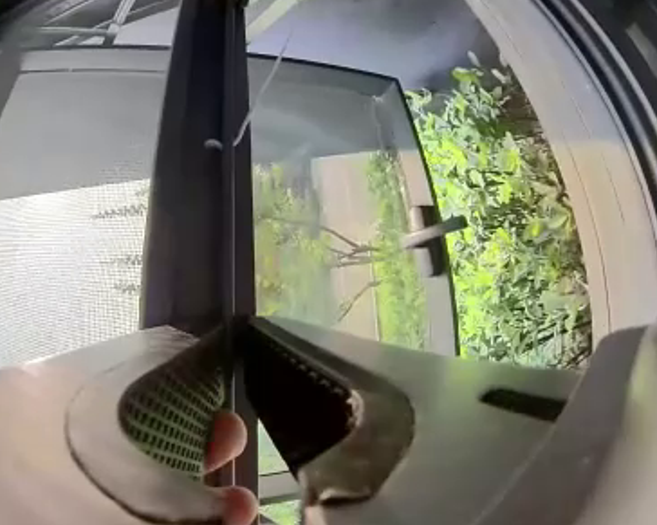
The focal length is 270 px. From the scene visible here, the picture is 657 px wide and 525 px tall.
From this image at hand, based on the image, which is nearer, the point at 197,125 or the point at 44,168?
the point at 197,125

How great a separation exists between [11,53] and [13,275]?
1.295ft

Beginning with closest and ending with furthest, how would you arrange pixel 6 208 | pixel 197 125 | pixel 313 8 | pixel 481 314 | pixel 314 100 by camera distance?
pixel 197 125 → pixel 6 208 → pixel 313 8 → pixel 314 100 → pixel 481 314

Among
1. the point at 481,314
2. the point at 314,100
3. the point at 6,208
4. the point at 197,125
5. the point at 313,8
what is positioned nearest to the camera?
the point at 197,125

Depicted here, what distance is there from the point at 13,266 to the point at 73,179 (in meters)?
0.154

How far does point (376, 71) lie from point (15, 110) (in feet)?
2.382

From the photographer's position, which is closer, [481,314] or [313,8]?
[313,8]

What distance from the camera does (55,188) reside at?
25.0cm

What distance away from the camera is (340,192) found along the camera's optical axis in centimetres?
47.0

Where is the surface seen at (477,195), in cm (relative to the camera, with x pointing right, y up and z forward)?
(31.2, 12.1, 55.7)

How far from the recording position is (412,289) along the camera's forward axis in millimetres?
502

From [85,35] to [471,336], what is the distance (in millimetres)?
927

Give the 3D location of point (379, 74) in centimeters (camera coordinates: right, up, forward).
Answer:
(12.7, 36.7, 48.5)

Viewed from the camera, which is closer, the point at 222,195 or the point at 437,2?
the point at 222,195

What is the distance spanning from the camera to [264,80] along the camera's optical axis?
41.2 cm

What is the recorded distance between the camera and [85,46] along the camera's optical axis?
0.226m

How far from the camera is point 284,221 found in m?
0.417

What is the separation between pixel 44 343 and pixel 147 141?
0.329m

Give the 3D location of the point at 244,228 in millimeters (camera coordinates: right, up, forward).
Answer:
(-38, 15, 120)

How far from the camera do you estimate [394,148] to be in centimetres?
53.6

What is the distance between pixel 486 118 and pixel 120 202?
0.660 meters

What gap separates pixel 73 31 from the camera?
0.198m

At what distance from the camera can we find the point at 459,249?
0.612 meters
